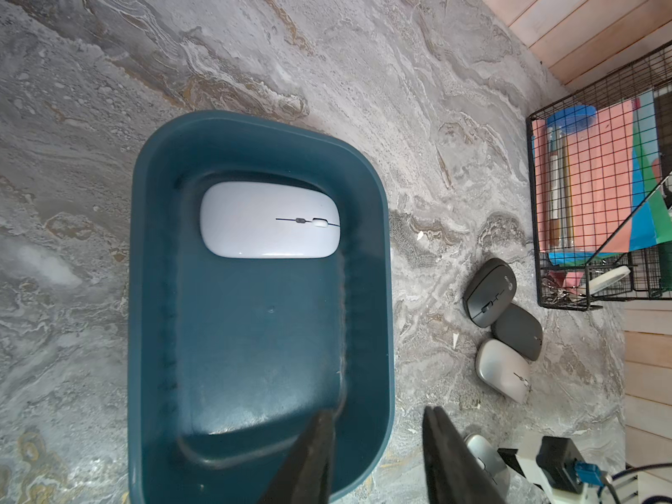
I'd like to know the distance between the teal storage box near (261, 331) and the white mouse near (269, 221).
Answer: 0.09 meters
What would you say the width of the white mouse is?
Answer: 0.06 meters
What's the z-distance of the teal storage box from the camera?
Answer: 0.24 meters
What is the longest measurement of the white mouse?
Answer: 0.11 meters
What's the depth of the white mouse in this frame?
Answer: 0.22 meters
